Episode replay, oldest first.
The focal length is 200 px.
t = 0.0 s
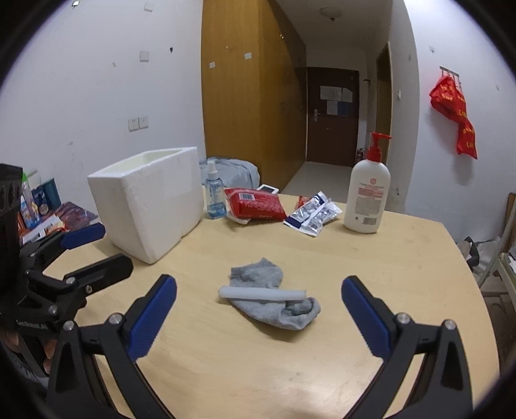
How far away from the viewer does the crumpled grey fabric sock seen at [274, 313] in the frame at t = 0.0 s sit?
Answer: 0.194 m
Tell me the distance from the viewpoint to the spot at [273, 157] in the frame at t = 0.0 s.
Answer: 1.977 m
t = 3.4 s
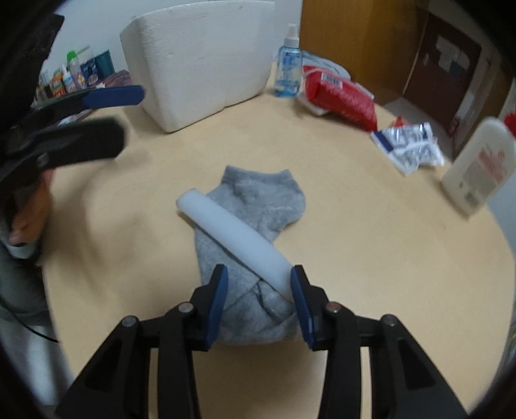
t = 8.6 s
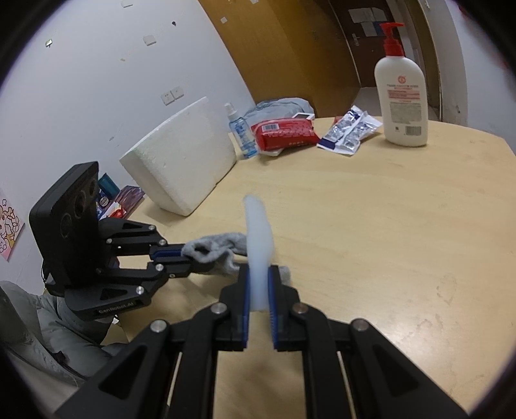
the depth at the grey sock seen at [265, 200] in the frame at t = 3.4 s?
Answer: 0.158 m
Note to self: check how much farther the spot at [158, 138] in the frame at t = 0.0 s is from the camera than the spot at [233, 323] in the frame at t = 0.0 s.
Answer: 1.044 m
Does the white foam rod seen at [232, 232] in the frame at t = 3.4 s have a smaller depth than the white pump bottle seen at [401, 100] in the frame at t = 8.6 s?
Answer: yes
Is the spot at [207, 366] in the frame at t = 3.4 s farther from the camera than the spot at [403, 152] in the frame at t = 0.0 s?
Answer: no
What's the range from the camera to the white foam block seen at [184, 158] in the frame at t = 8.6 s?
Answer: 0.317 m
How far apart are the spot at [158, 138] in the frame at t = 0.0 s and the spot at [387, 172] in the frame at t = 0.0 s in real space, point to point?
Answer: 1.475 m
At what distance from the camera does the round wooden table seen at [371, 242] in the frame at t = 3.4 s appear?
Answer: 0.148 m
